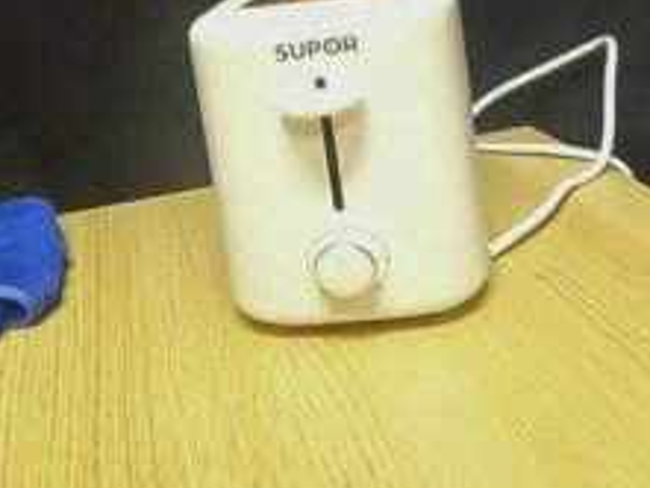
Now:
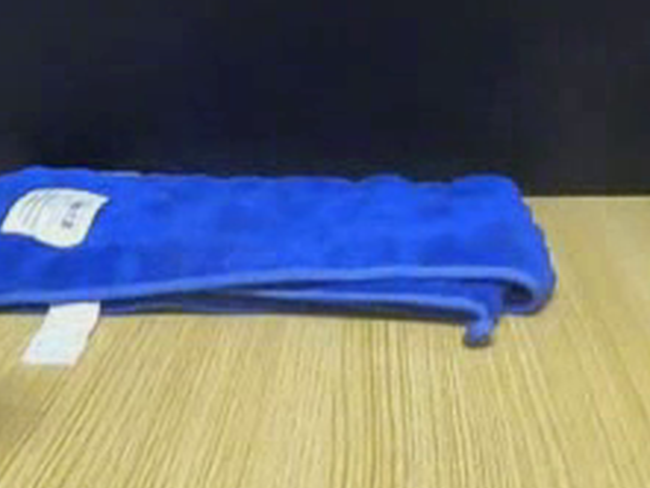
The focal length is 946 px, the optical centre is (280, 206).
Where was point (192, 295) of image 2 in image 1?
out of view
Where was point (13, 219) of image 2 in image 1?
out of view
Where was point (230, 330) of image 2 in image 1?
out of view
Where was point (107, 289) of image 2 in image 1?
out of view
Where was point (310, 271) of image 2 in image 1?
out of view
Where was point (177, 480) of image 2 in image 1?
out of view
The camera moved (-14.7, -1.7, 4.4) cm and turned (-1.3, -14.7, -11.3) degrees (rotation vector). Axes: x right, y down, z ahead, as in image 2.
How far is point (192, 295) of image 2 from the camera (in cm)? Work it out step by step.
In image 1: out of view, so can't triangulate
Depth by eye ~ 51.1 cm
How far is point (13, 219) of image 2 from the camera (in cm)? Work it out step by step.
In image 1: out of view, so can't triangulate
Depth by eye ~ 57.8 cm
